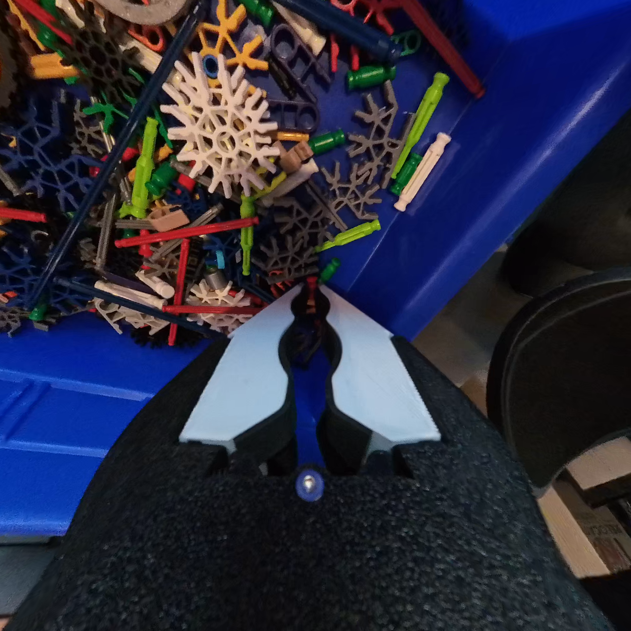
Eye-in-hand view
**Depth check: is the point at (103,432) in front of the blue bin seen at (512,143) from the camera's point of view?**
no

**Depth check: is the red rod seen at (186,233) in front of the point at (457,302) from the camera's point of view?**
yes

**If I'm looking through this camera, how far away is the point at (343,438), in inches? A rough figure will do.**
3 in

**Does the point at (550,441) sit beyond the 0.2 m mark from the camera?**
no

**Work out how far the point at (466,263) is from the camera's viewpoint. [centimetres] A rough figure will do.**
10 cm

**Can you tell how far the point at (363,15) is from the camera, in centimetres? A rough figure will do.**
9 cm

